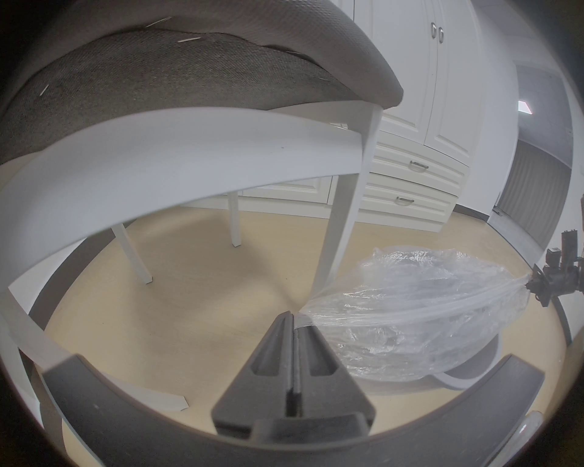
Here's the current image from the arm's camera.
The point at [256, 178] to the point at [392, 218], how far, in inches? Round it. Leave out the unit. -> 35
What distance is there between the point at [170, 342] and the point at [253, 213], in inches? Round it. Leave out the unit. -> 24
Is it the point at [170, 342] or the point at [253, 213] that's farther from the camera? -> point at [253, 213]
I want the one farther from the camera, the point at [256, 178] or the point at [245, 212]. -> point at [245, 212]
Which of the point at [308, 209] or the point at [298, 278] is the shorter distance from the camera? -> point at [298, 278]
